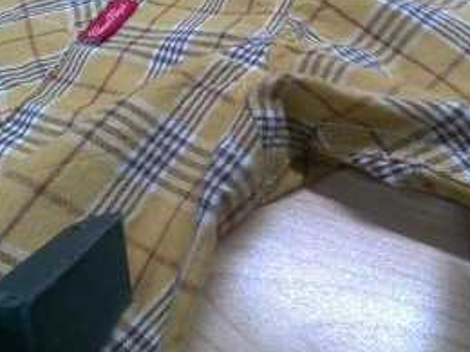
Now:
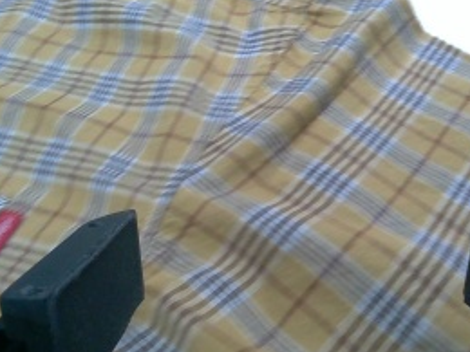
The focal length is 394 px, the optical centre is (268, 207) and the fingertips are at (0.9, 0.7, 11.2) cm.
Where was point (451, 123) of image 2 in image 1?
out of view
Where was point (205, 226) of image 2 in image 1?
[338, 9]
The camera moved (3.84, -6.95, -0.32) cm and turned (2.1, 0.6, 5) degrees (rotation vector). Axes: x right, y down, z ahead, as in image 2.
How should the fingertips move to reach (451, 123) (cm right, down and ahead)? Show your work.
In image 1: out of view, so can't triangulate
Depth ≈ 16.8 cm
Right of the camera = (x - centre x) · depth / focal length = (451 - 268) · 16.8 / 394 = 7.8 cm
Down from the camera = (y - centre y) · depth / focal length = (123 - 207) · 16.8 / 394 = -3.6 cm
From the fingertips = (right, down, depth) - fingertips = (7.8, -3.6, 16.8) - (0.9, 0.7, 11.2) = (6.9, -4.3, 5.6) cm
Between the fingers? no
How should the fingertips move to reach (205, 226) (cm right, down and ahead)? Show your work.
In image 1: (338, 9)
Lens distortion: small
Corrected for the turn = (338, 9) rotated by (-2.1, -0.6, -5) degrees = (316, 22)
Parallax in y = 22 - 226 = -204 px
Pixels from centre = 22 - 207 = -185 px
Depth = (focal length · move down - pixels from centre · move ahead) / parallax = (394 · (-6.95) - (-185) · (-0.32)) / (-204) = (-2738.3 - 59.2) / (-204) = -2797.5 / (-204) = 13.7 cm
Right of the camera = (x - centre x) · depth / focal length = (205 - 268) · 13.7 / 394 = -2.2 cm
Down from the camera = (y - centre y) · depth / focal length = (226 - 207) · 13.7 / 394 = 0.7 cm
From the fingertips = (right, down, depth) - fingertips = (-2.2, 0.7, 13.7) - (0.9, 0.7, 11.2) = (-3.1, 0.0, 2.5) cm
Between the fingers? no
